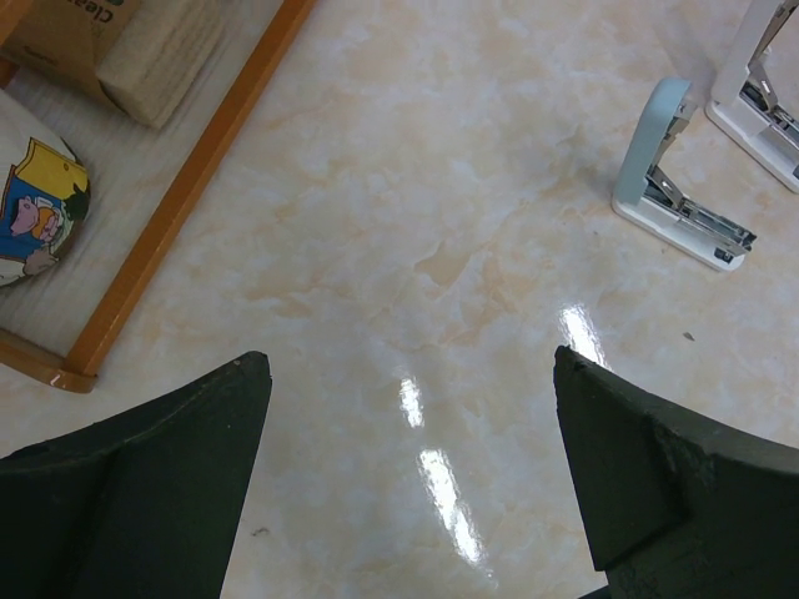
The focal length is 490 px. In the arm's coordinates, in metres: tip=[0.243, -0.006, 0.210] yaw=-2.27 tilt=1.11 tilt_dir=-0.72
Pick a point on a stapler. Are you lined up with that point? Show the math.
Stapler: pixel (647, 199)
Where the gripper would land if lowered straight down: (402, 393)
Gap right in the image ≈ 0.173 m
Gap up in the image ≈ 0.134 m
Image right, in the arm's axes = (cos(yaw), sin(yaw)) = (cos(-2.27), sin(-2.27)) = (-0.644, -0.765)
Image up, in the arm's axes = (-sin(yaw), cos(yaw)) = (0.765, -0.644)
Move = gap right × image right + gap up × image up = 0.173 × (-0.644, -0.765) + 0.134 × (0.765, -0.644) = (-0.009, -0.219) m
Target = tip + move = (0.243, -0.006) + (-0.009, -0.219) = (0.234, -0.225) m
Length of the move = √((-0.009)² + (-0.219)²) = 0.219 m
Lined up (within 0.02 m)? 0.219 ≥ 0.02, so no
